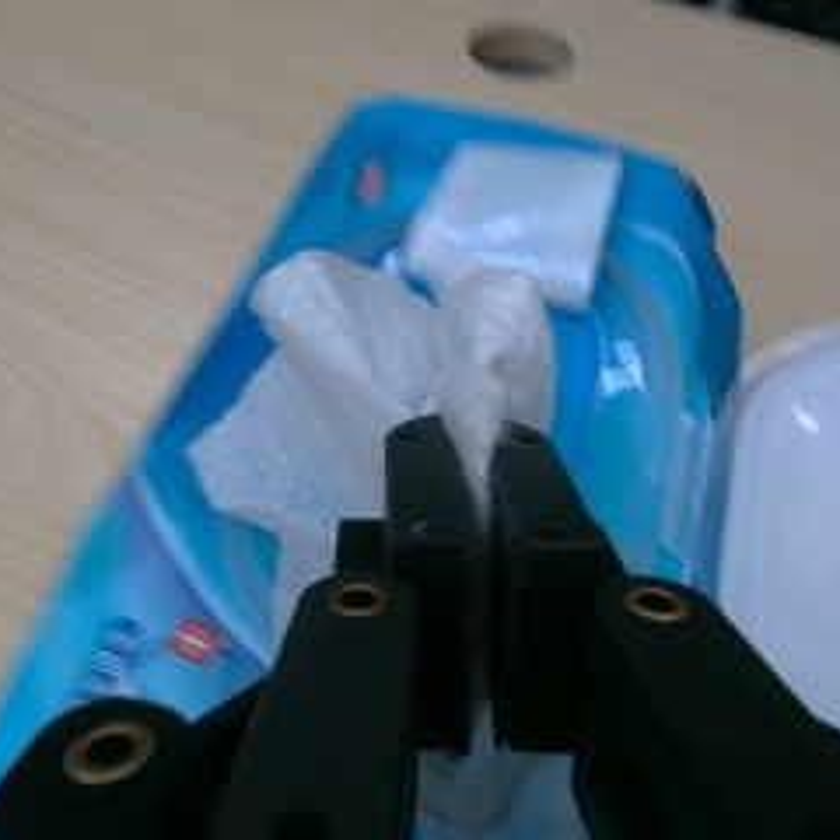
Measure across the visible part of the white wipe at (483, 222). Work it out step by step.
Physical span: about 4.7 cm
Opposite edges: (413, 217), (602, 232)
Span in the image = sqrt((602 - 413)^2 + (232 - 217)^2) = 190 px
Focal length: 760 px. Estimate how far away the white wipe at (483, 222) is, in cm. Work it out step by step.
Distance = focal length * physical span / span in the image = 760 * 4.7 / 190 = 18.8 cm
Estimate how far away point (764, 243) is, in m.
0.27
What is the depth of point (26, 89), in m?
0.32
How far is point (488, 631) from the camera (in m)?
0.08
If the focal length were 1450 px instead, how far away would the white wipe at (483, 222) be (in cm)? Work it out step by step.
Distance = focal length * physical span / span in the image = 1450 * 4.7 / 190 = 35.9 cm
